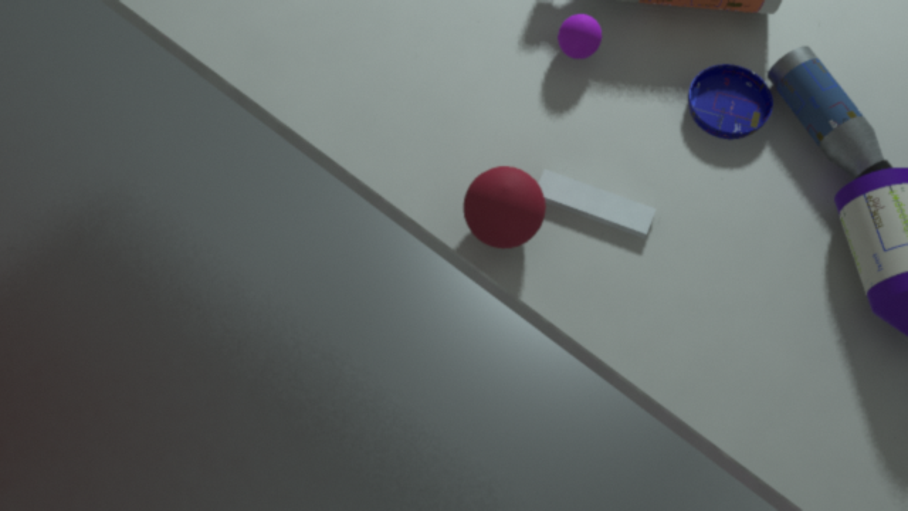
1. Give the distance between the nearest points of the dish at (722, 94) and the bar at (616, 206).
approx. 9 cm
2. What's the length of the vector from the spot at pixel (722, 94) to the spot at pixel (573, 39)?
approx. 14 cm
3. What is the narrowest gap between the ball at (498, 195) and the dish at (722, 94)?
approx. 17 cm
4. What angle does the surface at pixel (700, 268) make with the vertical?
approx. 90 deg
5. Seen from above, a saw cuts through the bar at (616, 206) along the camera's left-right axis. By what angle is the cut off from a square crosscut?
approx. 67 deg
